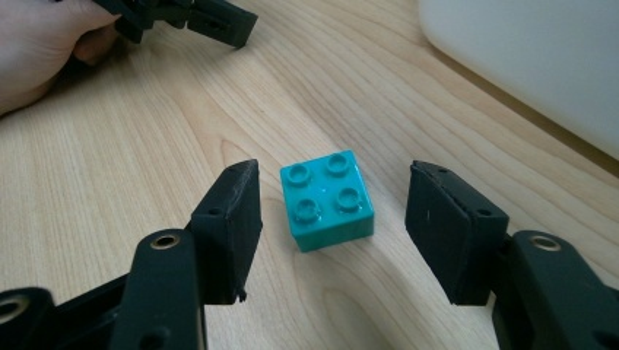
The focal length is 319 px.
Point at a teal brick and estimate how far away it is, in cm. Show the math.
Location: (329, 199)
Opposite edges: (316, 159), (338, 243)
Size in the image = √((338 − 316)² + (243 − 159)²) = 87 px
Actual size ≈ 3.5 cm
Depth = focal length × actual size / size in the image = 319 × 3.5 / 87 = 12.8 cm
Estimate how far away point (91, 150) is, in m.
0.188
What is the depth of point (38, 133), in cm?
20.6
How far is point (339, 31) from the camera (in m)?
0.210
